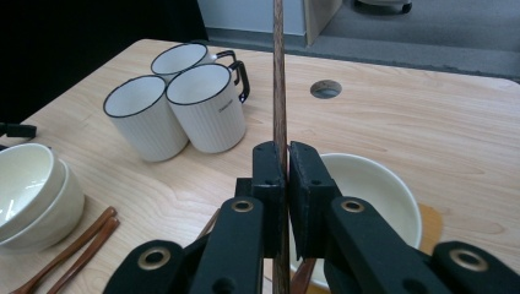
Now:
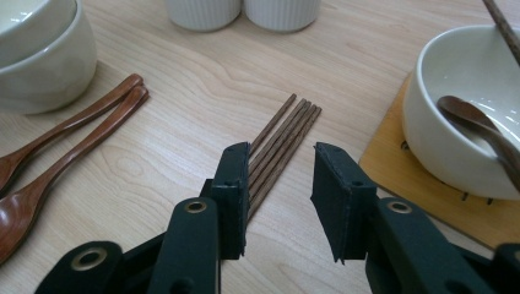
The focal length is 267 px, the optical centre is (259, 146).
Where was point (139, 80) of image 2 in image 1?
[112, 211]
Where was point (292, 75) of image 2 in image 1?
[221, 190]
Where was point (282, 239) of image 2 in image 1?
out of view
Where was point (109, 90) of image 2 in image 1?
[94, 221]
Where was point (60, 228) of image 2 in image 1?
out of view
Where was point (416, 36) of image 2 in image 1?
[320, 138]
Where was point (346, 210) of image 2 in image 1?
on the gripper
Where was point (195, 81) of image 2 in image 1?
[152, 205]
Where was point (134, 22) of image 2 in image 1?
[116, 160]
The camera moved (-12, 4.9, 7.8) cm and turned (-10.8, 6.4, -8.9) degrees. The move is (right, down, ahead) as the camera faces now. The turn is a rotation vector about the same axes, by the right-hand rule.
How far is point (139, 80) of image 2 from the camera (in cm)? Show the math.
In image 1: (112, 211)
Lens distortion: small
With the camera's turn undone = (112, 211) rotated by (10.8, -6.4, 8.9) degrees = (69, 136)
Disparity in x = 69 - 139 = -70 px
Pixels from centre = 69 - 259 = -190 px
Depth = (focal length * move right - pixels from centre * move ahead) / disparity = (267 * (-12) - (-190) * 7.8) / (-70) = (-3204 - (-1482)) / (-70) = -1722 / (-70) = 24.6 cm
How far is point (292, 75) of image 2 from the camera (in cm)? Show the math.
In image 1: (221, 190)
Lens distortion: small
With the camera's turn undone = (221, 190) rotated by (10.8, -6.4, 8.9) degrees = (188, 131)
Disparity in x = 188 - 292 = -104 px
Pixels from centre = 188 - 259 = -71 px
Depth = (focal length * move right - pixels from centre * move ahead) / disparity = (267 * (-12) - (-71) * 7.8) / (-104) = (-3204 - (-553.8)) / (-104) = -2650.2 / (-104) = 25.5 cm
